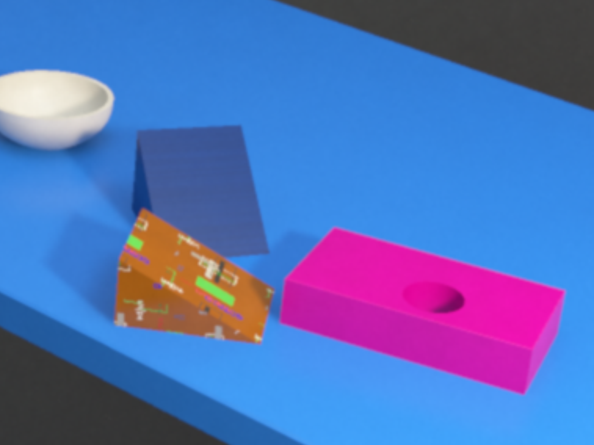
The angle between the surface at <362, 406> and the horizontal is 0°.
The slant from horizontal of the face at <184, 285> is 27°.
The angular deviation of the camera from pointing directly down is 63°.
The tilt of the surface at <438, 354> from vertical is 0°.
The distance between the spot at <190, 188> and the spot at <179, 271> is 12.0 centimetres.
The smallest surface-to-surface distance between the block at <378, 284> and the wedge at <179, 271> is 0.9 centimetres.
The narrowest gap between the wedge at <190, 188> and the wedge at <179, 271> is 1.5 centimetres.
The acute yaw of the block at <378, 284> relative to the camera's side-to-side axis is 23°.
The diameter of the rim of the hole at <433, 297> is 4.3 centimetres.
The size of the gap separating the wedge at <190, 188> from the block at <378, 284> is 4.6 centimetres.
